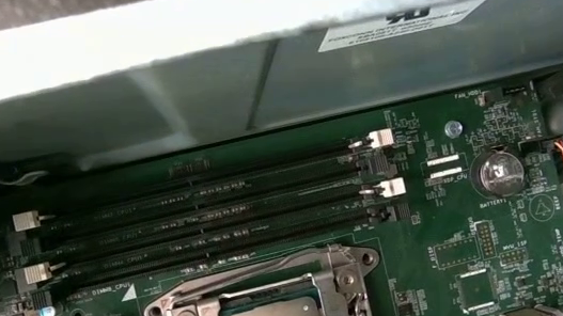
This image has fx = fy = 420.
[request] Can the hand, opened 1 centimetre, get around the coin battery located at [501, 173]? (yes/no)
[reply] no
